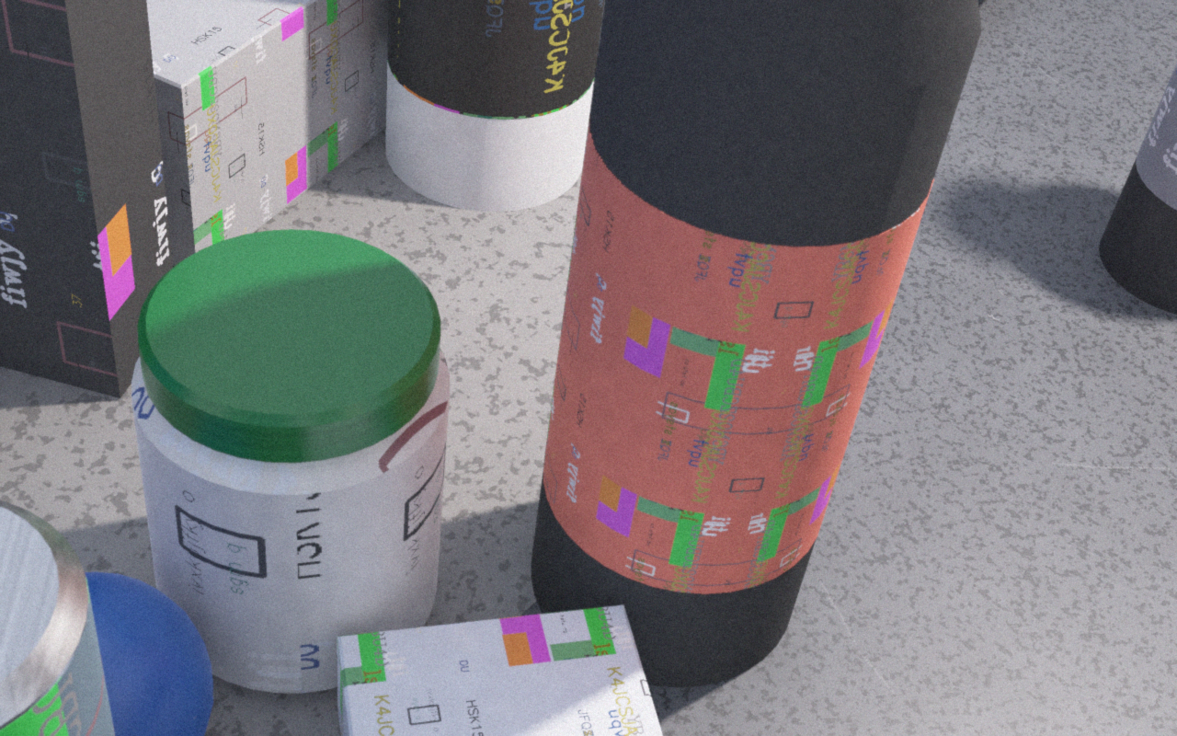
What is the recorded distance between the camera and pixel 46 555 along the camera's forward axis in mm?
241

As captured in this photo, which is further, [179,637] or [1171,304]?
[1171,304]

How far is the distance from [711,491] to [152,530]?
13.7 centimetres

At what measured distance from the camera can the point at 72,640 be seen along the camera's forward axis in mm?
233

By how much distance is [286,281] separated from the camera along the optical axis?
34.9 centimetres

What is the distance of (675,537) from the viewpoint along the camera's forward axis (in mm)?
359

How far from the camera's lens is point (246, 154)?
0.496 metres

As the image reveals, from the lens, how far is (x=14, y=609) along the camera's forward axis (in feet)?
0.763

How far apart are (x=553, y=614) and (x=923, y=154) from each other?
150 mm

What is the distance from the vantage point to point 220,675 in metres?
0.377

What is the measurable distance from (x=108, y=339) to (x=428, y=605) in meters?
0.129

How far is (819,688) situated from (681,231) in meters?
0.160

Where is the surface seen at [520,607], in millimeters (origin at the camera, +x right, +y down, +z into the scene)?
(-19, 66, 413)

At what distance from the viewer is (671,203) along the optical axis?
0.299m

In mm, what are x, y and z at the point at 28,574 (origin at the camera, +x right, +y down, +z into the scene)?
(-89, 33, 238)

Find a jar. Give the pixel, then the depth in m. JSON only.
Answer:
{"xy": [291, 449], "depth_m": 0.322}

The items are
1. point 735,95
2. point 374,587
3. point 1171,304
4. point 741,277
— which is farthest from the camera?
point 1171,304

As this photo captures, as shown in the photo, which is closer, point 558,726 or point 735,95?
point 735,95
